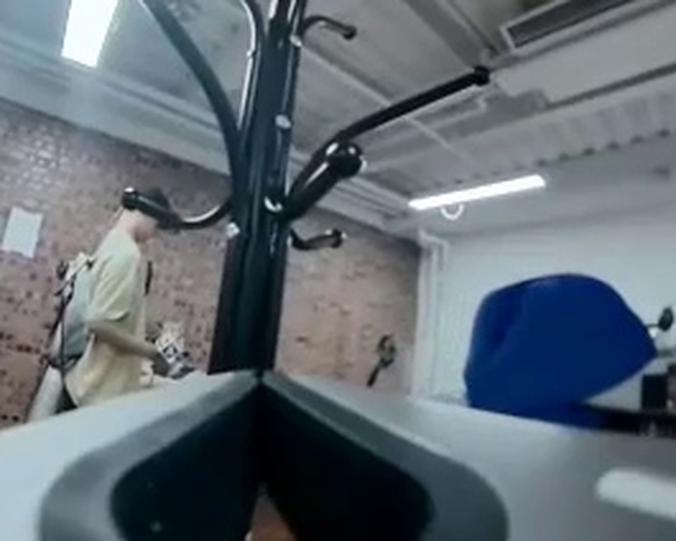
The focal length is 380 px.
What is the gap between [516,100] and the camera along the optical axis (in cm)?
233.0

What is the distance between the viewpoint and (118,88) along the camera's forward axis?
1936 mm

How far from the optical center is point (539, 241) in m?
3.885

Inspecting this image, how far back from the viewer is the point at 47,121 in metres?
1.915

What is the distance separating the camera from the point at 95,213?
7.208 ft

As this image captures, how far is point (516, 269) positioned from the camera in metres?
4.017

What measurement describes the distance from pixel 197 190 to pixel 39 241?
4.028 feet

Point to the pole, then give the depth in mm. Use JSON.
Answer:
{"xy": [246, 225], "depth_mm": 287}

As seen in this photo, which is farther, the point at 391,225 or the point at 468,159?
the point at 391,225

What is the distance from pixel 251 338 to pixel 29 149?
2555 millimetres

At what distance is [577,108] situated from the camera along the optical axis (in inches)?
85.47

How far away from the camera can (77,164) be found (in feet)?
6.843

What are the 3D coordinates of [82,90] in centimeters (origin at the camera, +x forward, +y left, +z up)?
(202.5, 169.9, 118.8)

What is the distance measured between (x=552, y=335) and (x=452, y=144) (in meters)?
2.780

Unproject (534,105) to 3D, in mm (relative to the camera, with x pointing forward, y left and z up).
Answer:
(2281, -1292, 979)

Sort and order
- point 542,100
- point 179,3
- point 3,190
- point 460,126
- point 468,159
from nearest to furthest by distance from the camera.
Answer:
point 179,3 < point 3,190 < point 542,100 < point 460,126 < point 468,159

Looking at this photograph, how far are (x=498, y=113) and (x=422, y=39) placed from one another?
748 millimetres
